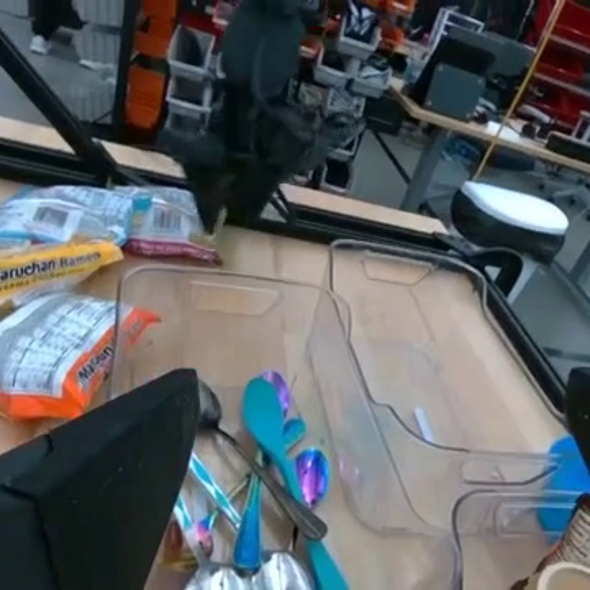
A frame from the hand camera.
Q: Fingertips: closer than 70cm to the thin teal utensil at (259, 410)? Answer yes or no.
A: Yes
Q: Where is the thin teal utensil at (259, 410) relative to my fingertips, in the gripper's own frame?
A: 6.5cm to the left, 16.8cm down, 26.0cm forward
